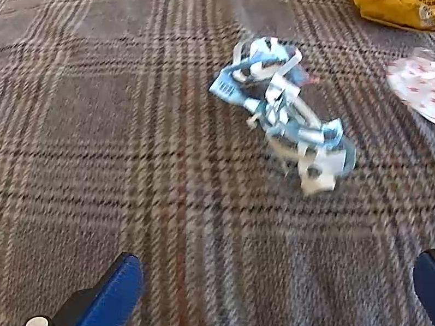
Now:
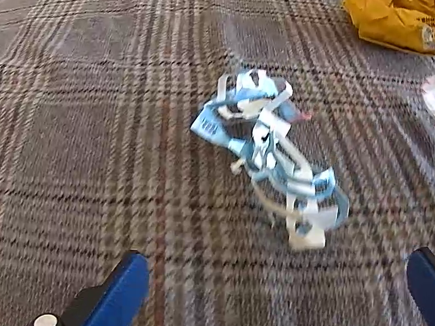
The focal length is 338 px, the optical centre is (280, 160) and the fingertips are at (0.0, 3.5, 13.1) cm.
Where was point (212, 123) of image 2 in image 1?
[229, 85]
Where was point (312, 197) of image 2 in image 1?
[322, 145]
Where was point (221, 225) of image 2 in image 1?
[238, 175]
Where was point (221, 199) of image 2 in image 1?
[237, 153]
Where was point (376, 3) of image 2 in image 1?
out of view
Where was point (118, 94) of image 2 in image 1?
[138, 65]
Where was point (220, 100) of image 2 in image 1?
[236, 64]
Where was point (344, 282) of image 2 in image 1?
[353, 226]
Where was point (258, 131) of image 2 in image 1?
[271, 93]
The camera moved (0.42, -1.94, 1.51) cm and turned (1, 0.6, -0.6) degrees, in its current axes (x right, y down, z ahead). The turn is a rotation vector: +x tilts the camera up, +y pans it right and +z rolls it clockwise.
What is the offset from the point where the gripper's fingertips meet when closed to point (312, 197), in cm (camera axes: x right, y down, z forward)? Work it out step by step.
Match in image 1: (322, 145)
Lens distortion: small
Corrected for the turn = (322, 145) rotated by (-1, -0.6, 0.6) degrees = (319, 151)
Disparity in y = 151 - 197 = -46 px
Pixels from centre = 151 - 160 = -9 px
Depth = (focal length * move down - pixels from centre * move ahead) / disparity = (338 * (-1.94) - (-9) * 1.51) / (-46) = (-655.72 - (-13.59)) / (-46) = -642.13 / (-46) = 14.0 cm
Right of the camera = (x - centre x) * depth / focal length = (312 - 280) * 14.0 / 338 = 1.3 cm
Down from the camera = (y - centre y) * depth / focal length = (197 - 160) * 14.0 / 338 = 1.5 cm
Offset = (right, down, depth) - fingertips = (1.3, 1.5, 14.0) - (0.0, 3.5, 13.1) = (1.3, -2.0, 0.9) cm
Between the fingers? maybe
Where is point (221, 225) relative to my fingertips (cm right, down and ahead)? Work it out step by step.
Match in image 1: (238, 175)
Lens distortion: small
Corrected for the turn = (238, 175) rotated by (-1, -0.6, 0.6) degrees = (234, 180)
Disparity in y = 180 - 225 = -45 px
Pixels from centre = 180 - 160 = 20 px
Depth = (focal length * move down - pixels from centre * move ahead) / disparity = (338 * (-1.94) - 20 * 1.51) / (-45) = (-655.72 - 30.2) / (-45) = -685.92 / (-45) = 15.2 cm
Right of the camera = (x - centre x) * depth / focal length = (221 - 280) * 15.2 / 338 = -2.7 cm
Down from the camera = (y - centre y) * depth / focal length = (225 - 160) * 15.2 / 338 = 2.9 cm
Offset = (right, down, depth) - fingertips = (-2.7, 2.9, 15.2) - (0.0, 3.5, 13.1) = (-2.7, -0.6, 2.1) cm
Between the fingers? no
